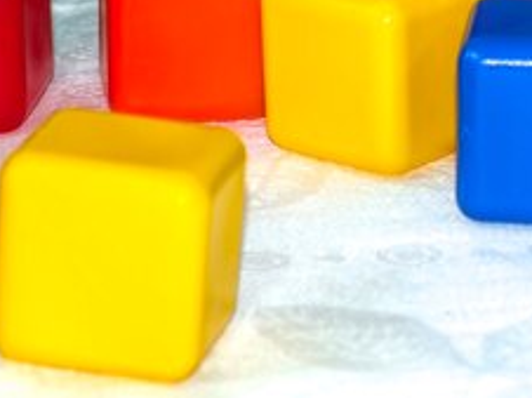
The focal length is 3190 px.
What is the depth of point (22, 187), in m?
0.757
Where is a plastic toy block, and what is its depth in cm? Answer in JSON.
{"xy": [118, 243], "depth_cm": 75.1}
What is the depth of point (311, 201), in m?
0.845
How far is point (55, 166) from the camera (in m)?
0.756
